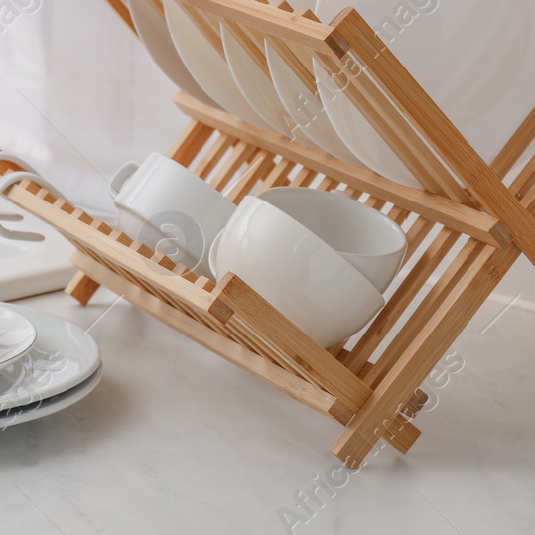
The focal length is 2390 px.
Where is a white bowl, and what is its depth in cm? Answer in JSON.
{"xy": [296, 273], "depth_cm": 141.2}
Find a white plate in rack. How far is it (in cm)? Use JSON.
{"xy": [462, 4], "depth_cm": 142.8}
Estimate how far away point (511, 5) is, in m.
1.434
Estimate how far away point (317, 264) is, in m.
1.412
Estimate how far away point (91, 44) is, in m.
1.937
